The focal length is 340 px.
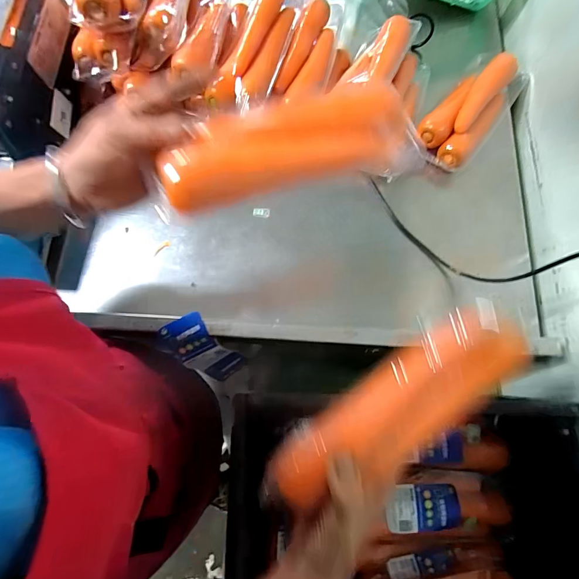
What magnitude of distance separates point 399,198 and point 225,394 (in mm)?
833

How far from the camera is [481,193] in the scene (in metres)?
0.535

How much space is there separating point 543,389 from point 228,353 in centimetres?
43.3

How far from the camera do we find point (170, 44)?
0.468m

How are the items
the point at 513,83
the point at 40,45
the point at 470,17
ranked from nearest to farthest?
the point at 40,45
the point at 513,83
the point at 470,17

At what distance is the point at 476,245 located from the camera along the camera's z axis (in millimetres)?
525

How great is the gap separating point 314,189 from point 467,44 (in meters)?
0.418

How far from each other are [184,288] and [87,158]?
263 mm

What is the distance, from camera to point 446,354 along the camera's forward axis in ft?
0.819

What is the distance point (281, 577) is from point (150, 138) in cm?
35.0

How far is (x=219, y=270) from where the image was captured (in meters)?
0.519

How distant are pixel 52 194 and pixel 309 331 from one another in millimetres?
310

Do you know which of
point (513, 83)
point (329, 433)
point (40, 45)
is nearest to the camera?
point (329, 433)

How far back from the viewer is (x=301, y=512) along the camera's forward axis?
0.854 ft

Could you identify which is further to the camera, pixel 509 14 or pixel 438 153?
pixel 509 14

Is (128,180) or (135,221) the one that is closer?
(128,180)

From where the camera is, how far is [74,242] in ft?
1.832

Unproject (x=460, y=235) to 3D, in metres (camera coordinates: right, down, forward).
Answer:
(0.264, -0.082, 0.530)

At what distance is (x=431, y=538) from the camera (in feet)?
1.610

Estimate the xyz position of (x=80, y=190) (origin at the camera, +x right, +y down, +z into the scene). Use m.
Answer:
(-0.167, -0.079, 0.275)

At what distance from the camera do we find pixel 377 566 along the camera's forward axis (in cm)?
49.1

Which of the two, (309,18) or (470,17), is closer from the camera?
(309,18)

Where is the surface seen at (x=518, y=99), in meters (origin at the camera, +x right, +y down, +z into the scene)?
(0.370, -0.305, 0.555)
